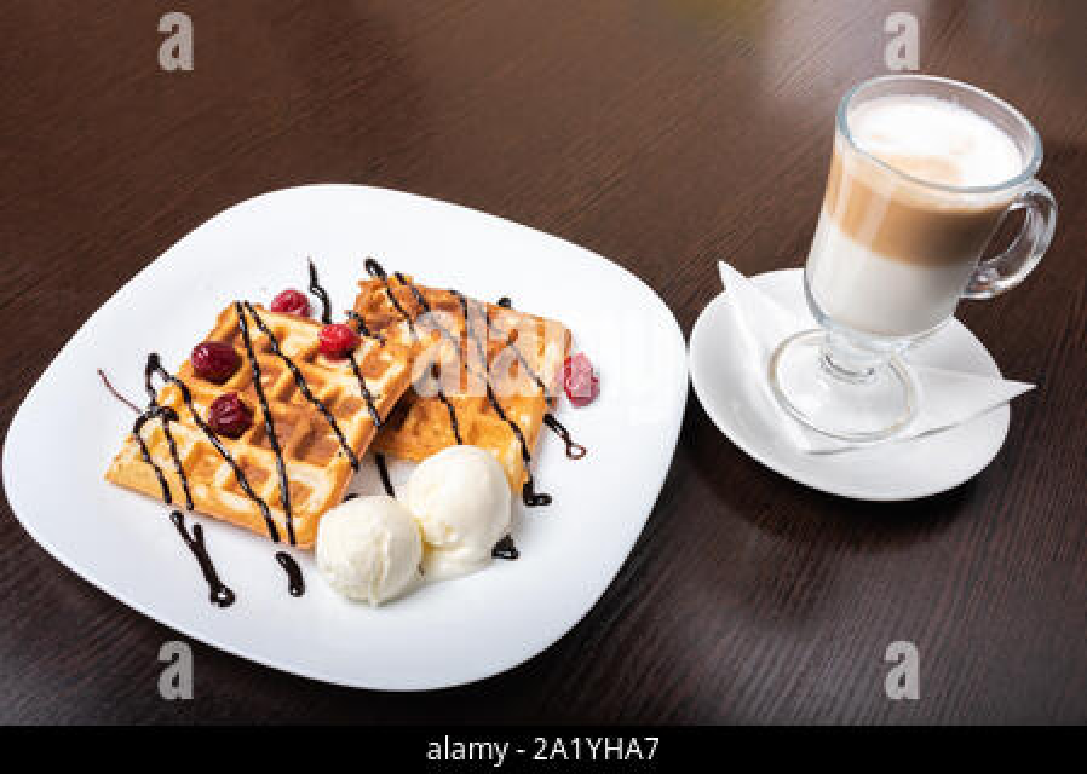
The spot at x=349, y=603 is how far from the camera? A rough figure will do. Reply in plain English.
The spot at x=349, y=603 lies at roughly 20 inches from the camera.
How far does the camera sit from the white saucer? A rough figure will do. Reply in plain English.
The camera depth at the white saucer is 22 inches.
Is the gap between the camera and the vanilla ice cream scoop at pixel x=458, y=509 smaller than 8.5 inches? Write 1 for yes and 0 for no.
0
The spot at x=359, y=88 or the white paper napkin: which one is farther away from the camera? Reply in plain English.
As for the spot at x=359, y=88 and the white paper napkin, the farther away is the spot at x=359, y=88.
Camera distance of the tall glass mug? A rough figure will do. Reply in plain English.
The depth of the tall glass mug is 21 inches.
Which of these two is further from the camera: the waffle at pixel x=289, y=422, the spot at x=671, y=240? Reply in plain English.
Of the waffle at pixel x=289, y=422 and the spot at x=671, y=240, the more remote from the camera is the spot at x=671, y=240.
